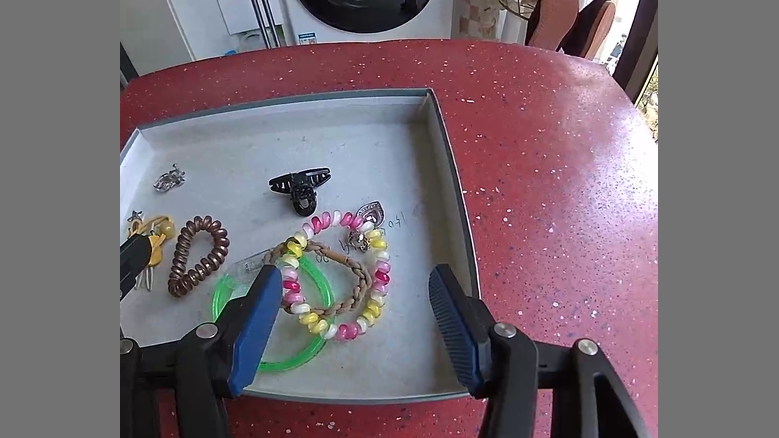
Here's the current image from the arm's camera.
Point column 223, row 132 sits 23.6 cm from the camera.
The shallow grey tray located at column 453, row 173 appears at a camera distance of 18.1 cm.
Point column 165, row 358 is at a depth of 6.1 cm.
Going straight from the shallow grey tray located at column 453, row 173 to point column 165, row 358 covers 17.1 cm.
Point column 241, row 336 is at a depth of 7.2 cm.
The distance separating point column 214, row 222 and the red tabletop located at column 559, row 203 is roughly 25.4 cm.
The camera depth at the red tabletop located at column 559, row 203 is 21.1 cm.
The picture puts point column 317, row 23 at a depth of 92.3 cm.
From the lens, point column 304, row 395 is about 14.5 cm away.
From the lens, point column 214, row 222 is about 18.3 cm away.
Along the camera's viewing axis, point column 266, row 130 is 24.1 cm out.
